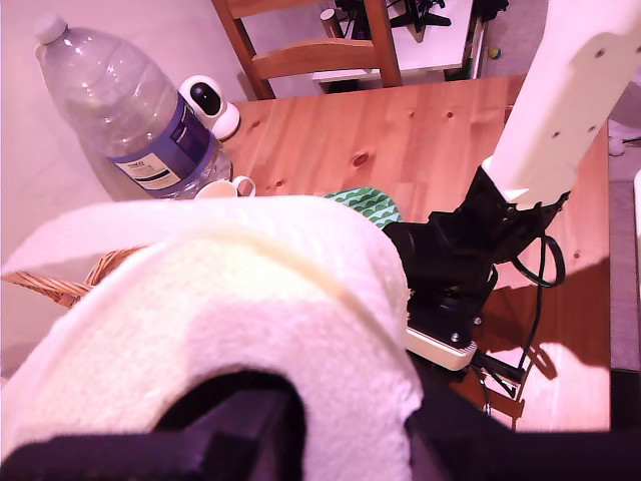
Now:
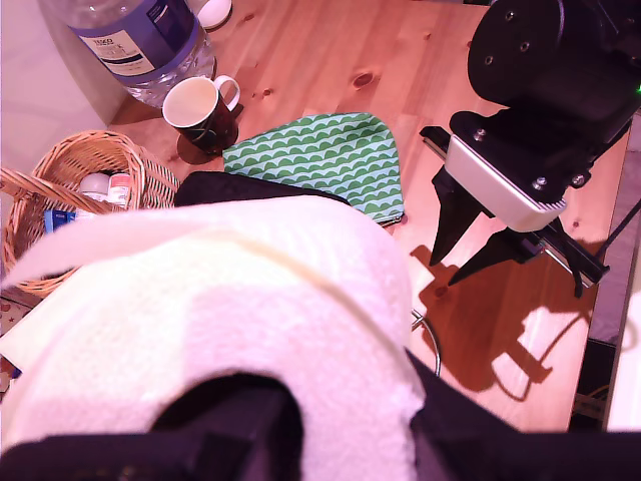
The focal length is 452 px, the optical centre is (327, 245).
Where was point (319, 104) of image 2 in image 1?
[326, 186]
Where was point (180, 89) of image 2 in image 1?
[204, 193]
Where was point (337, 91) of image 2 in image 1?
[339, 173]
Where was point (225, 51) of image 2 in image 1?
[239, 155]
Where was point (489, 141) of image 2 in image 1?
moved
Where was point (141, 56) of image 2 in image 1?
[168, 171]
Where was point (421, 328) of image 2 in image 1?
hidden
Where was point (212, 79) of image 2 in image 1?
[231, 180]
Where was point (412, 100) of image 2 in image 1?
[406, 170]
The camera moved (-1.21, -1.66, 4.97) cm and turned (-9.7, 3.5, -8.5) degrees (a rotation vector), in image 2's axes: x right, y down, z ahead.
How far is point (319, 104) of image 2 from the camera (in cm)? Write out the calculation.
Same point in image 1: (326, 186)
Lens distortion: small
Corrected for the turn = (326, 186) rotated by (9.7, -3.5, 8.5) degrees = (313, 104)
Parallax in x = 313 - 319 = -6 px, too small to triangulate
Depth: about 65.7 cm
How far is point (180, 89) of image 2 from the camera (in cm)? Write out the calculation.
Same point in image 1: (204, 193)
Lens distortion: small
Corrected for the turn = (204, 193) rotated by (9.7, -3.5, 8.5) degrees = (184, 91)
Parallax in x = 184 - 180 = 4 px, too small to triangulate
Depth: about 62.9 cm
